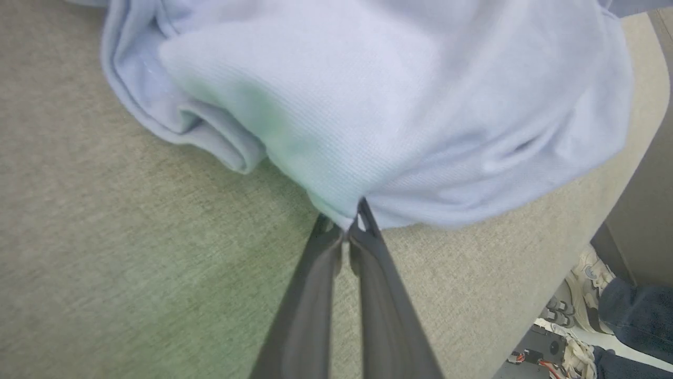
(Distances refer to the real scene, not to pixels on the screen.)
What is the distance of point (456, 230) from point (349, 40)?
119 mm

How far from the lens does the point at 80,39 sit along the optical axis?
0.300 feet

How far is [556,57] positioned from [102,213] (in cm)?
18.3

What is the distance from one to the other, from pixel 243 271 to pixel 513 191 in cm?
12.4

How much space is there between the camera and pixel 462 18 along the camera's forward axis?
0.298 feet

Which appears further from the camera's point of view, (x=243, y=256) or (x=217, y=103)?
(x=243, y=256)

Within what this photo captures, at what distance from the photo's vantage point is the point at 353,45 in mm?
78

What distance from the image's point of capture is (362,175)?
7.6cm

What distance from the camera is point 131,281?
89 mm

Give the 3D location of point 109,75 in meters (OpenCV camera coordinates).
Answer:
(-0.079, -0.037, 0.087)

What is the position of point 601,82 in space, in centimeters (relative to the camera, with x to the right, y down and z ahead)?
(13.4, -4.9, 12.2)

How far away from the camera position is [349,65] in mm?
76

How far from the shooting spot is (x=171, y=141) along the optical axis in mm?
92

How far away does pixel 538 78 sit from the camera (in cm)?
9.9

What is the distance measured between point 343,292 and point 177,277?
6.9 centimetres

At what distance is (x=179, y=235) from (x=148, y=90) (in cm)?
5.4

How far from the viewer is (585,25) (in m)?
0.10

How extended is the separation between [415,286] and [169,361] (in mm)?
113

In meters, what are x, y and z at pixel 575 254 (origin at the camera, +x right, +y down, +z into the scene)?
(0.202, 0.063, 0.207)

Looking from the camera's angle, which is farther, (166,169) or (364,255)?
(166,169)
